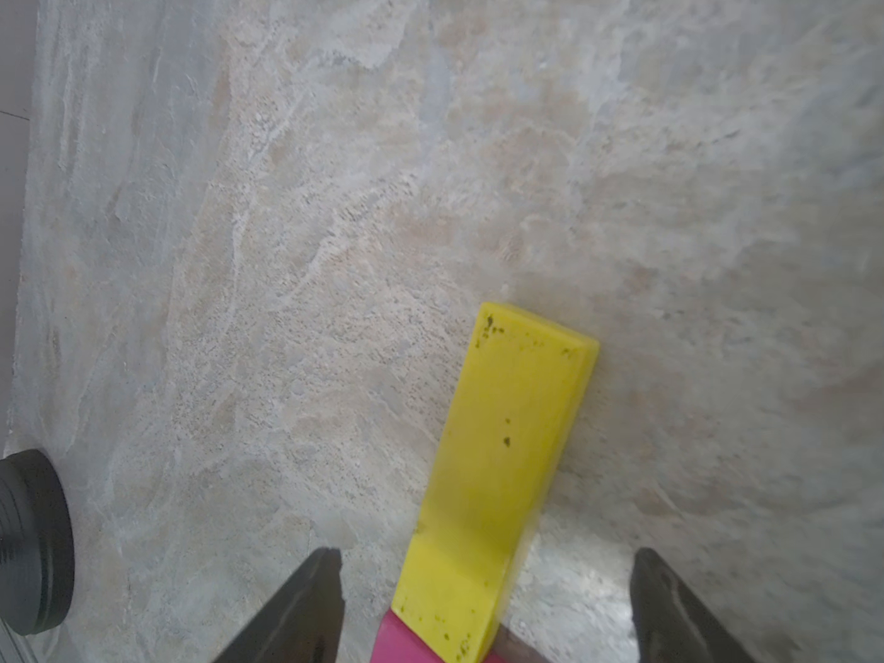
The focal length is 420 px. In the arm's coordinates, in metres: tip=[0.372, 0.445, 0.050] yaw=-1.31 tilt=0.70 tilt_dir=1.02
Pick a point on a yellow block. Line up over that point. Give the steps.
Yellow block: at (503, 448)
Spot straight below the gripper: (508, 543)
Gap right in the picture: about -0.002 m
Gap up in the picture: about 0.021 m
Picture right, in the arm's axes = (cos(yaw), sin(yaw)) = (cos(-1.31), sin(-1.31)) = (0.258, -0.966)
Picture up, in the arm's axes = (-sin(yaw), cos(yaw)) = (0.966, 0.258)
Move = gap right * picture right + gap up * picture up = -0.002 * (0.258, -0.966) + 0.021 * (0.966, 0.258) = (0.020, 0.007) m
New position = tip + move = (0.372, 0.445) + (0.020, 0.007) = (0.392, 0.452) m
Length of the move = sqrt(0.020^2 + 0.007^2) = 0.021 m
Lined up before the move (within 0.02 m)? 0.021 >= 0.02, so no
